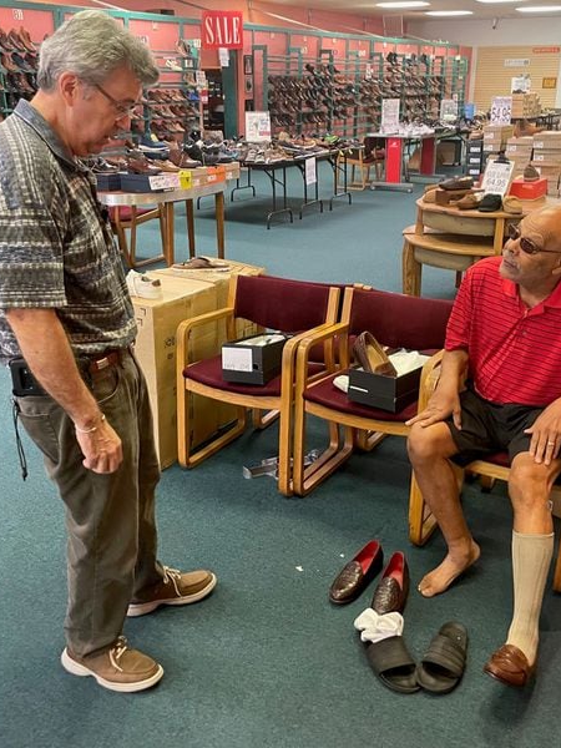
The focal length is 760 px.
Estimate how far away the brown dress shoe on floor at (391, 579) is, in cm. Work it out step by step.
Edges: (402, 551), (381, 614)
Physical size ≈ 21.0 cm
Apparent size = √((402 − 381)² + (614 − 551)²) = 66 px
Depth = focal length × physical size ÷ apparent size = 760 × 21.0 ÷ 66 = 241.8 cm
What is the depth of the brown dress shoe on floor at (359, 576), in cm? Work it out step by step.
Edges: (382, 547), (330, 602)
Physical size ≈ 25.4 cm
Apparent size = √((382 − 330)² + (602 − 547)²) = 76 px
Depth = focal length × physical size ÷ apparent size = 760 × 25.4 ÷ 76 = 254.0 cm
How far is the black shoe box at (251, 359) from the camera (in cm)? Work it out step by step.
Edges: (221, 359), (282, 359)
Physical size ≈ 24.4 cm
Apparent size = 282 − 221 = 61 px
Depth = focal length × physical size ÷ apparent size = 760 × 24.4 ÷ 61 = 304.0 cm
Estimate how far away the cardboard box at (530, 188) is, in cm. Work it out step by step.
Edges: (508, 190), (548, 188)
Physical size ≈ 27.9 cm
Apparent size = √((548 − 508)² + (190 − 188)²) = 40 px
Depth = focal length × physical size ÷ apparent size = 760 × 27.9 ÷ 40 = 530.1 cm
